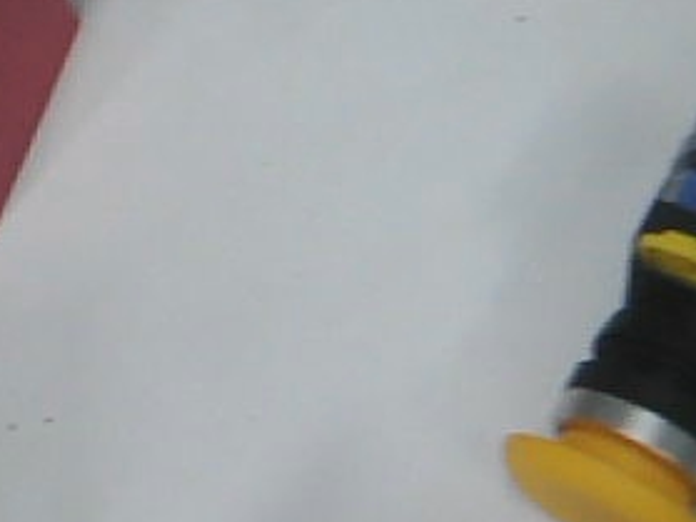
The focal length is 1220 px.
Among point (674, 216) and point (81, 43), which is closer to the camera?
point (674, 216)

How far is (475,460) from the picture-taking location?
23.1cm

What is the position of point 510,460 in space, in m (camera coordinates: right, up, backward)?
(0.027, -0.034, -0.207)

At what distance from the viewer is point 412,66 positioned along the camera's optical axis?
268 mm

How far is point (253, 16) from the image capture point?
0.280m

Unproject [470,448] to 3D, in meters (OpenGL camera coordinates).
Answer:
(0.023, -0.035, -0.232)

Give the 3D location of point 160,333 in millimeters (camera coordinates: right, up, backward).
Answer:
(-39, -15, -252)

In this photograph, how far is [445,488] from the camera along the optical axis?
22.9 cm

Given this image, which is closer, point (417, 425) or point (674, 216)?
point (674, 216)

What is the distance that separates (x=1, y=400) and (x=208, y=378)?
0.044 meters

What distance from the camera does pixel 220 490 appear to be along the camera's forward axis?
0.236 m

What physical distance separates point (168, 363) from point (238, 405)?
0.059 feet

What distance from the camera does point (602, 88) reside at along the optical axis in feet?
0.845

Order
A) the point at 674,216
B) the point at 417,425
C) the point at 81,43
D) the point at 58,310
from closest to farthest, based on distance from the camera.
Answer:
the point at 674,216, the point at 417,425, the point at 58,310, the point at 81,43

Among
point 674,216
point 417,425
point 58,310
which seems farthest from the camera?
point 58,310

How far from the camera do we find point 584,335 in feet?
0.778

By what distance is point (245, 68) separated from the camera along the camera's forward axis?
10.83 inches

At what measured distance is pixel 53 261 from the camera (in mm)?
263

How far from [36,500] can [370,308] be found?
0.252 feet

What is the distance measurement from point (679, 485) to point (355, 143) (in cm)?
10.4

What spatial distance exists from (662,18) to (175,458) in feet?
0.447

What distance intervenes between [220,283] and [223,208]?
0.017 metres

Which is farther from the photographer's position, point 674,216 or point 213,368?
point 213,368
